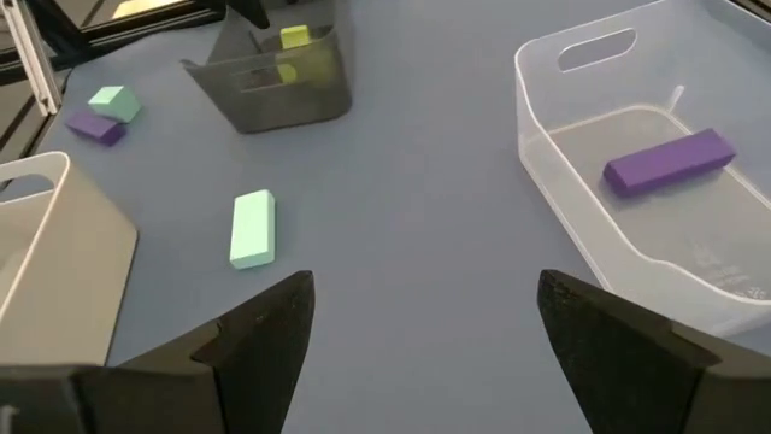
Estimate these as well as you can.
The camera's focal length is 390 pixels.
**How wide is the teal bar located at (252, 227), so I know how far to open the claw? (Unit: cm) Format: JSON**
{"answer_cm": 3.2}

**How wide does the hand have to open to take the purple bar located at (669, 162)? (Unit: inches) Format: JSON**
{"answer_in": 1.1}

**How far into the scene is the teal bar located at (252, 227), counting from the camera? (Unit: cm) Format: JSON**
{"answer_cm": 28.8}

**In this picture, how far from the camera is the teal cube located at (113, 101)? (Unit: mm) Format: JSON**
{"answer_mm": 416}

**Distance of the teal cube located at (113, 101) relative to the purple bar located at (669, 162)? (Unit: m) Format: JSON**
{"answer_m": 0.514}

